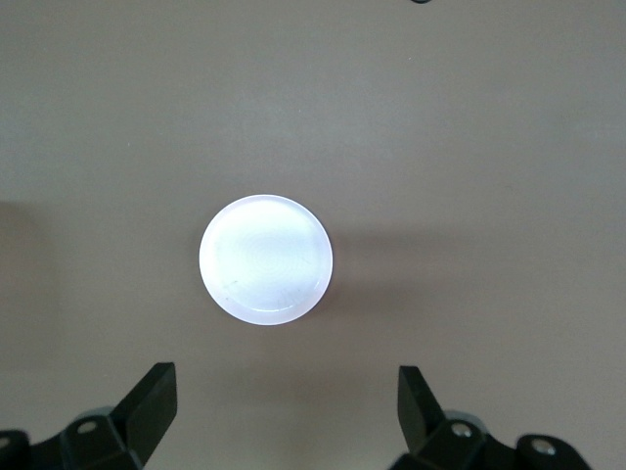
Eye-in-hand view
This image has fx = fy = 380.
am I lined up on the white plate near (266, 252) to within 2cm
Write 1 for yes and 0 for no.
0
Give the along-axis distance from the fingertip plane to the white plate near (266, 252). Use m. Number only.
0.374
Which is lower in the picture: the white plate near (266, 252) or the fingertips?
the fingertips
